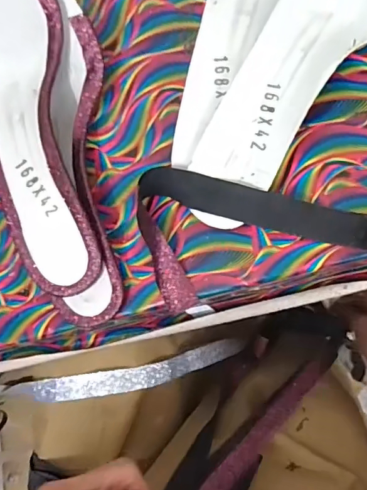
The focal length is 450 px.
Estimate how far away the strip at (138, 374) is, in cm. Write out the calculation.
Edges: (5, 397), (245, 344)
Actual size ≈ 24.1 cm
Size in the image = √((245 - 5)² + (397 - 344)²) = 246 px
Depth = focal length · actual size / size in the image = 450 · 24.1 / 246 = 44.1 cm
